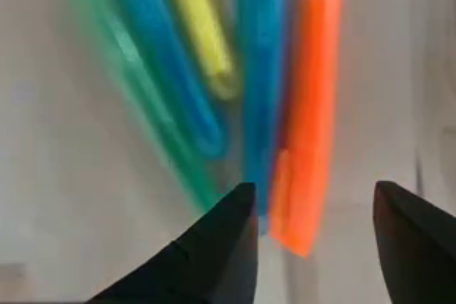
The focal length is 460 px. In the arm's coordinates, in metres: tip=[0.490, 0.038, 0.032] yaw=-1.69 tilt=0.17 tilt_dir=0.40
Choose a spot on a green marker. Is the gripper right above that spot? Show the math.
Green marker: pixel (134, 79)
Where the gripper would land: (325, 172)
Error right in the image: about -0.056 m
Error up in the image: about 0.027 m
Image right, in the arm's axes = (cos(yaw), sin(yaw)) = (cos(-1.69), sin(-1.69)) = (-0.119, -0.993)
Image up, in the arm's axes = (-sin(yaw), cos(yaw)) = (0.993, -0.119)
Move = error right * image right + error up * image up = -0.056 * (-0.119, -0.993) + 0.027 * (0.993, -0.119) = (0.033, 0.052) m
Goal = tip + move = (0.490, 0.038) + (0.033, 0.052) = (0.523, 0.090) m
Length of the move = sqrt(0.033^2 + 0.052^2) = 0.062 m
Lined up (within 0.02 m)? 0.062 >= 0.02, so no
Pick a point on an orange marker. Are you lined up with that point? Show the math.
Orange marker: pixel (304, 157)
Where the gripper would land: (325, 172)
Error right in the image: about -0.006 m
Error up in the image: about 0.005 m
Image right, in the arm's axes = (cos(yaw), sin(yaw)) = (cos(-1.69), sin(-1.69)) = (-0.119, -0.993)
Image up, in the arm's axes = (-sin(yaw), cos(yaw)) = (0.993, -0.119)
Move = error right * image right + error up * image up = -0.006 * (-0.119, -0.993) + 0.005 * (0.993, -0.119) = (0.006, 0.005) m
Goal = tip + move = (0.490, 0.038) + (0.006, 0.005) = (0.496, 0.043) m
Length of the move = sqrt(0.006^2 + 0.005^2) = 0.008 m
Lined up (within 0.02 m)? 0.008 < 0.02, so yes
